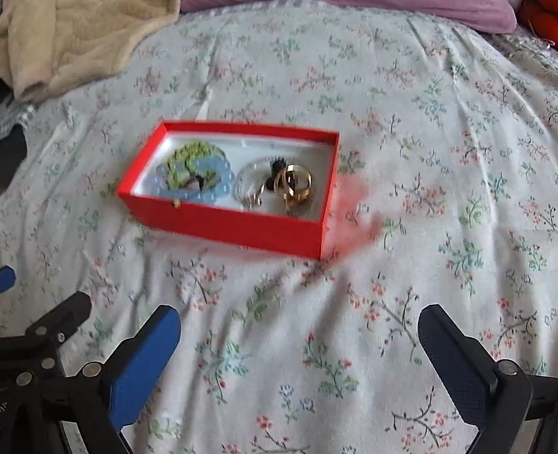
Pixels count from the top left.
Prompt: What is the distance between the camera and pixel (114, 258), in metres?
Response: About 0.249 m

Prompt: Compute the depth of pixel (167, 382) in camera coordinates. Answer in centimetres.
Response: About 19.1 cm

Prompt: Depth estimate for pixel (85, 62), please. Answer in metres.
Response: About 0.420 m

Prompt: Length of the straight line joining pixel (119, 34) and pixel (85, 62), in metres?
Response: About 0.107 m

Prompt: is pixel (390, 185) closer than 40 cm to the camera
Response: Yes

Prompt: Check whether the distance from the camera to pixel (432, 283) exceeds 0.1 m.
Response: Yes

